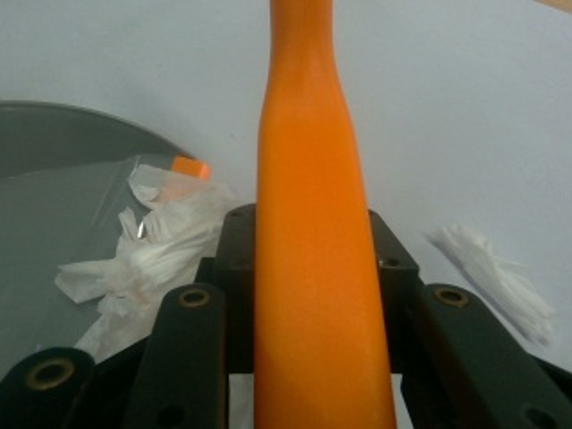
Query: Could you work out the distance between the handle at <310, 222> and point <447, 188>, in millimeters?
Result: 122mm
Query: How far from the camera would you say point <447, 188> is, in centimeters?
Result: 18.0cm
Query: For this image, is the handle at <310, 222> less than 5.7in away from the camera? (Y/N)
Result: Y
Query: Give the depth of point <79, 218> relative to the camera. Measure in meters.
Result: 0.167m
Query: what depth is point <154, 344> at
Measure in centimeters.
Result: 5.9cm
